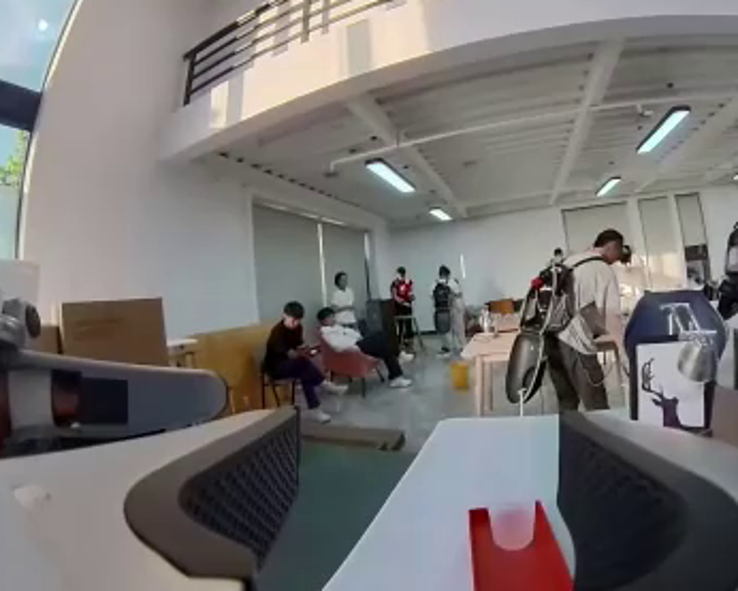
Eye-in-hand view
**Question:** depth from camera for the cup at (515, 528)
Give it in m. Tell me briefly.
**Answer:** That's 0.36 m.

**Question:** What depth does the camera see the spot at (355, 461) at in m? Tell me briefly.
**Answer:** Approximately 1.89 m.

**Question:** From where this photo was taken, how far away is the spot at (235, 385) in m? Tell me briefly.
**Answer:** Close to 3.29 m.

**Question:** At what distance from the camera does the spot at (647, 203) appear in m? Tell me briefly.
**Answer:** About 3.39 m.

**Question:** For this image, determine the depth of the spot at (205, 24). Give it in m. Tell me briefly.
**Answer:** Around 2.66 m.

